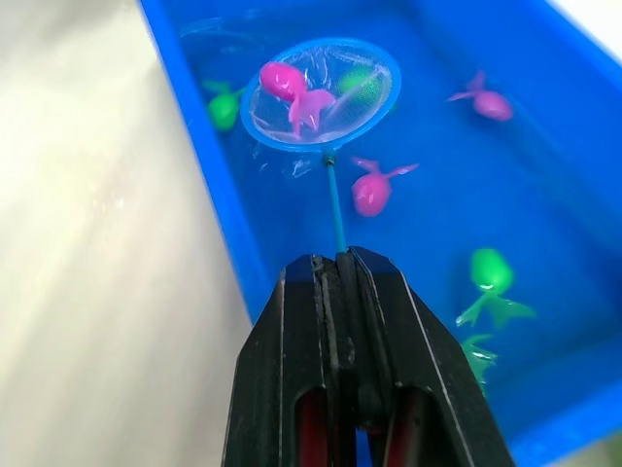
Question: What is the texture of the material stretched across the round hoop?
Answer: The material appears thin, translucent and wrinkled.

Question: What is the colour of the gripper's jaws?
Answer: The jaws of the gripper are mainly black.

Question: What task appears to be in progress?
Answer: The gripper appears to be using a small net to scoop up toy sea creatures.

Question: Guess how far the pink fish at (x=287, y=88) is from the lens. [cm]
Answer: 17.6

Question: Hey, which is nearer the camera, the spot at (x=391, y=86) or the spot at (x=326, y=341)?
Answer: spot at (x=326, y=341)

